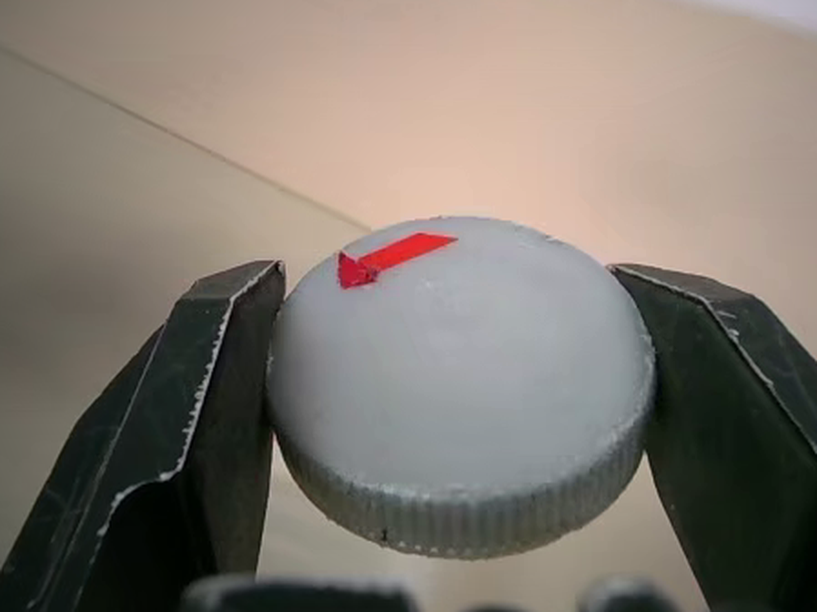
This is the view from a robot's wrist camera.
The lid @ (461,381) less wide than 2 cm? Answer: no
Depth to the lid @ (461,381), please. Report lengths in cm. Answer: about 8.2 cm
